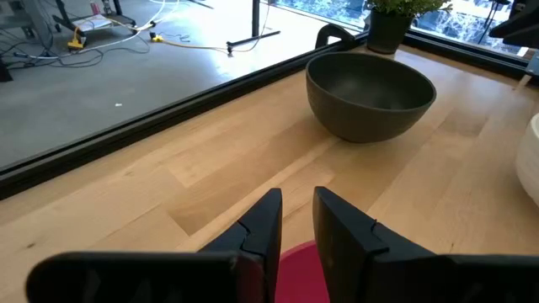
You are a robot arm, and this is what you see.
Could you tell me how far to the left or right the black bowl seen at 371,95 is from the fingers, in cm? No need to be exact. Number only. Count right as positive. 13
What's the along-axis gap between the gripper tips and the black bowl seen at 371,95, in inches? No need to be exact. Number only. 12
